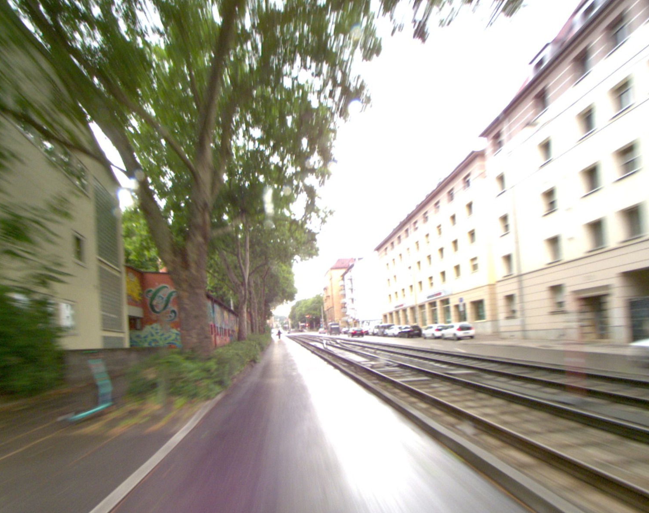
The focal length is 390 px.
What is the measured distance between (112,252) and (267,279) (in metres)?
36.8

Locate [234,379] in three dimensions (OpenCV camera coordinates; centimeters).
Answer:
(-269, 363, 1121)

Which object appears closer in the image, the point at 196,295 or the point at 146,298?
the point at 196,295

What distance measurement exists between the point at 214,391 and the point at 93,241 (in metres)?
11.4

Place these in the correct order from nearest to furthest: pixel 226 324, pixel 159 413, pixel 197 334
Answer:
pixel 159 413, pixel 197 334, pixel 226 324

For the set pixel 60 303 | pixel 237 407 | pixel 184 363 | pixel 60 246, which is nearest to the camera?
pixel 237 407

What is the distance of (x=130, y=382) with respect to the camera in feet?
27.1

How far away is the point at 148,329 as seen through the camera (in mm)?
23639

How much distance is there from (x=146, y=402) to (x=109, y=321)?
12115mm

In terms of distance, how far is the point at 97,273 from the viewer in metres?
16.6

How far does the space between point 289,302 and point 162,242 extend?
67.2 metres

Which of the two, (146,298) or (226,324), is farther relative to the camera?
(226,324)

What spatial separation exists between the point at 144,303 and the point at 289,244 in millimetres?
16101

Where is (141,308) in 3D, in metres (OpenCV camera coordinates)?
(-11.29, 3.08, 23.41)

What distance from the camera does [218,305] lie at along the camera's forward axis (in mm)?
38832

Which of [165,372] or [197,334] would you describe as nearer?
[165,372]

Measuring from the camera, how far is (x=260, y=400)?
29.1 ft

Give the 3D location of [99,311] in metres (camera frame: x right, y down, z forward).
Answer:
(-9.69, 2.27, 16.14)

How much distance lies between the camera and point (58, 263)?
12718 mm

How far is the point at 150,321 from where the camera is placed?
23.8 meters

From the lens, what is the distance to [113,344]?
58.3 ft

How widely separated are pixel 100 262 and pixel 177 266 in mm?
9423

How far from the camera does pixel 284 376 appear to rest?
13649 millimetres
